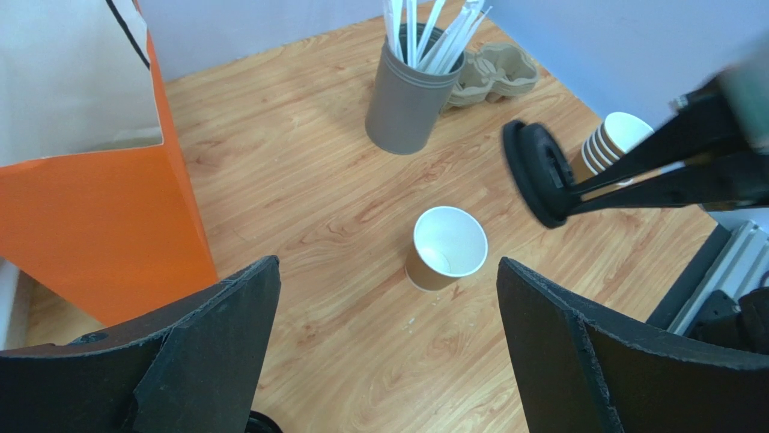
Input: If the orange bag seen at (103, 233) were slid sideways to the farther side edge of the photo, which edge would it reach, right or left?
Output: right
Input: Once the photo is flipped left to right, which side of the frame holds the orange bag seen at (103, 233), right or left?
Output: right
